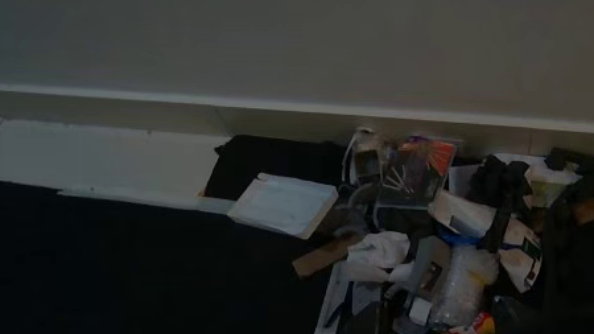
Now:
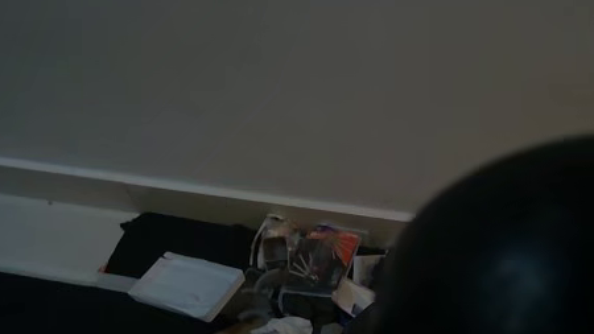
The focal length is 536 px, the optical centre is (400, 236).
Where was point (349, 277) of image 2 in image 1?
[445, 189]
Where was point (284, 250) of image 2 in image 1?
[376, 164]
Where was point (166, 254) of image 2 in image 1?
[260, 175]
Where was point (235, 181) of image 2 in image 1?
[321, 94]
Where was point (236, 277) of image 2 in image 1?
[330, 194]
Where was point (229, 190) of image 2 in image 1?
[315, 105]
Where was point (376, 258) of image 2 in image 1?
[474, 167]
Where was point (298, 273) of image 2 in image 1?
[392, 187]
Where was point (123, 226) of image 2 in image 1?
[217, 150]
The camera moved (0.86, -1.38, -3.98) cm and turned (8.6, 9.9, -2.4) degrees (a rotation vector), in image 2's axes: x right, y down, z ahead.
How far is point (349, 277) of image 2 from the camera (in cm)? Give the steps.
Match in image 1: (445, 189)
Lens distortion: small
Corrected for the turn = (445, 189) rotated by (-8.6, -9.9, 2.4) degrees = (352, 270)
Disparity in y = 270 - 277 = -7 px, too small to triangulate
Estimated depth ~ 75.8 cm
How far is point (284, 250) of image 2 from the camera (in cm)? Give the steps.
Match in image 1: (376, 164)
Lens distortion: small
Corrected for the turn = (376, 164) rotated by (-8.6, -9.9, 2.4) degrees = (283, 241)
Disparity in y = 241 - 250 = -9 px, too small to triangulate
Estimated depth ~ 77.5 cm
